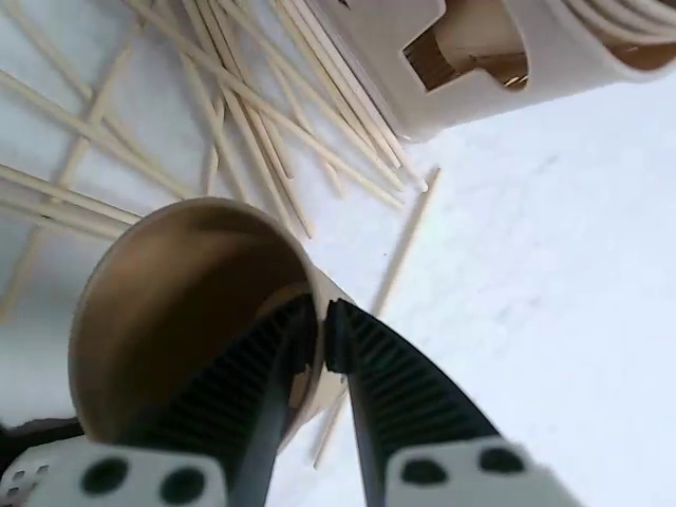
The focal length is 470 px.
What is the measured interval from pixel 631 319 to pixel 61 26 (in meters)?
0.395

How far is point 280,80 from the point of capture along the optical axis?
265 millimetres

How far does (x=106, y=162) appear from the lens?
0.247 meters

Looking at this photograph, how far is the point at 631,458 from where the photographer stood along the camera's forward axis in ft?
1.164

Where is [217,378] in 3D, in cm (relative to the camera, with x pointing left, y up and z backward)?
(2.8, -2.6, -10.0)

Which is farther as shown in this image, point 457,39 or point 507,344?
point 507,344

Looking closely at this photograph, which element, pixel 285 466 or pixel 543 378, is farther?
pixel 543 378

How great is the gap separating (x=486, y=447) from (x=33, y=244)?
9.70 inches

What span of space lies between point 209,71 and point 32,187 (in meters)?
0.107

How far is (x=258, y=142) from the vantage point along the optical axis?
0.873ft

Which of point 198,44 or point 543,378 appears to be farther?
point 543,378

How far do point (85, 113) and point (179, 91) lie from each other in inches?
1.87

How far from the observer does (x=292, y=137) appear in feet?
0.885

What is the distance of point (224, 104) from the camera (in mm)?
258

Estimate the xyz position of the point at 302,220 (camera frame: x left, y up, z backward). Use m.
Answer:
(0.027, 0.019, -0.274)

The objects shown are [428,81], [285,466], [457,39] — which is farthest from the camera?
[285,466]

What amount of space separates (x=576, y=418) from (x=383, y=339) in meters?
0.286

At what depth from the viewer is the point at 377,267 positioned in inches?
11.41

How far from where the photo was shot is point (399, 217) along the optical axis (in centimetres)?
29.1

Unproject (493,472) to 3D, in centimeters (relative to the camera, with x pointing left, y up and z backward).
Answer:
(-2.3, -3.4, -7.4)

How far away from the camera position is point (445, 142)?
0.967 feet

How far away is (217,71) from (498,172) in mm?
179

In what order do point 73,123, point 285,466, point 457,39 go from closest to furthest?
point 457,39, point 73,123, point 285,466
